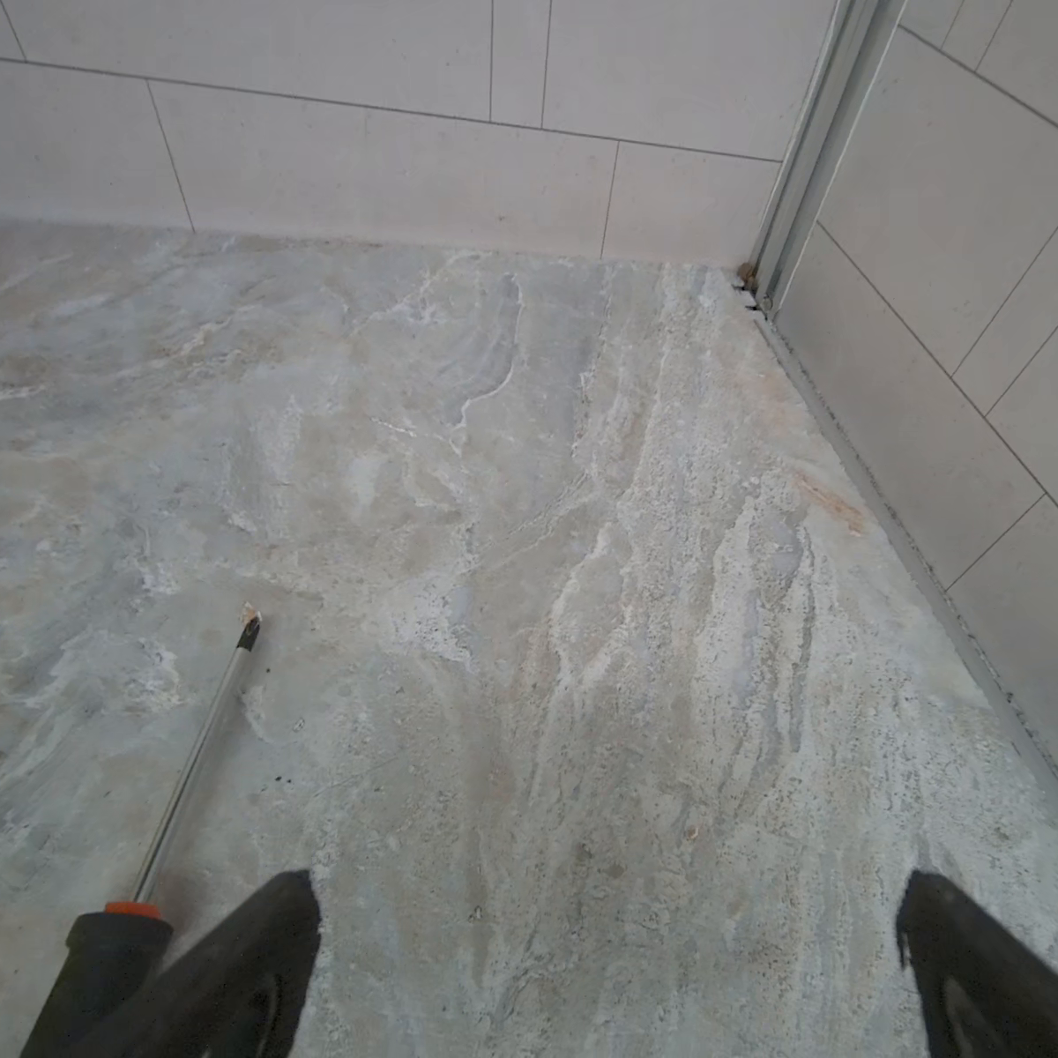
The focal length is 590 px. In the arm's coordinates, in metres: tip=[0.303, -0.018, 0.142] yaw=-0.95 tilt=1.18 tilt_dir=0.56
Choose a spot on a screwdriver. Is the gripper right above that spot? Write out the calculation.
Screwdriver: pixel (190, 758)
Spot straight below the gripper: (545, 1003)
Gap right in the image ≈ -0.129 m
Gap up in the image ≈ 0.064 m
Image right, in the arm's axes = (cos(yaw), sin(yaw)) = (cos(-0.95), sin(-0.95)) = (0.582, -0.813)
Image up, in the arm's axes = (-sin(yaw), cos(yaw)) = (0.813, 0.582)
Move = gap right × image right + gap up × image up = -0.129 × (0.582, -0.813) + 0.064 × (0.813, 0.582) = (-0.023, 0.142) m
Goal = tip + move = (0.303, -0.018) + (-0.023, 0.142) = (0.280, 0.124) m
Length of the move = √((-0.023)² + 0.142²) = 0.144 m
Lined up (within 0.02 m)? 0.144 ≥ 0.02, so no
